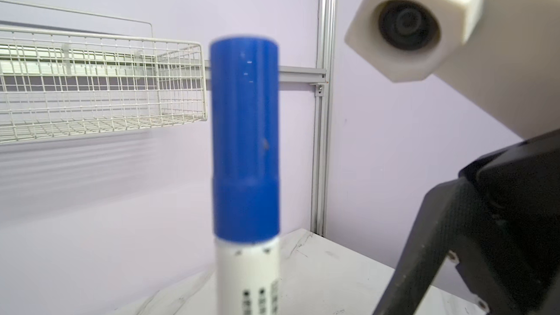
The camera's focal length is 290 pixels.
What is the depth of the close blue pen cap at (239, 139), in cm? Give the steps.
Physical size ≈ 1.2 cm
Opposite edges: (212, 140), (277, 139)
Apparent size = √((277 − 212)² + (140 − 139)²) = 65 px
Depth = focal length × physical size / apparent size = 290 × 1.2 / 65 = 5.4 cm
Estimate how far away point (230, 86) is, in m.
0.050
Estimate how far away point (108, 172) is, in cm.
46.3
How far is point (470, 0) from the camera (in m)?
0.076
